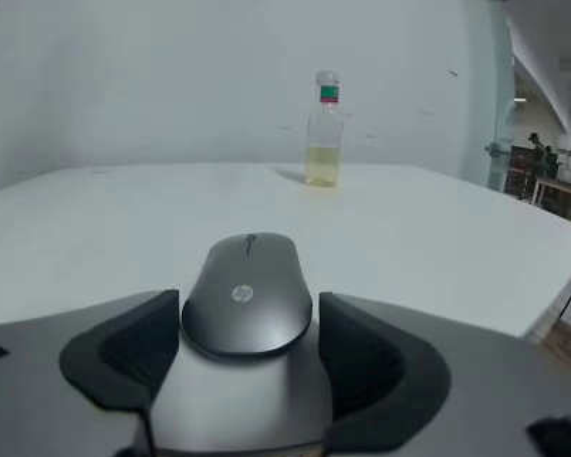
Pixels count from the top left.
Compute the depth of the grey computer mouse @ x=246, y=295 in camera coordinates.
approx. 0.097 m
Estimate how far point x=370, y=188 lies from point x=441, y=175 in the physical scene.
approx. 0.374 m
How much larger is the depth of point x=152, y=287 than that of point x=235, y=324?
approx. 0.040 m
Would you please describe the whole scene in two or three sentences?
A gripper with dark, ridged pads is positioned around a grey computer mouse in front of a white tabletop. Farther back on the table, a clear bottle partly filled with pale yellow liquid stands near a plain, light-coloured wall. At the right edge, there is a glimpse of another area with some furniture and other dark items.
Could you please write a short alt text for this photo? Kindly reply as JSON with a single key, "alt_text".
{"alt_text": "A grey HP computer mouse between two black-padded gripper fingers, with a clear bottle of pale yellow liquid standing on a white table behind it."}
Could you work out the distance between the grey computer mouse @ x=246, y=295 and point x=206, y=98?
approx. 0.683 m
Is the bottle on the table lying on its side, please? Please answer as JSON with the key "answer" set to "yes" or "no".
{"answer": "no"}
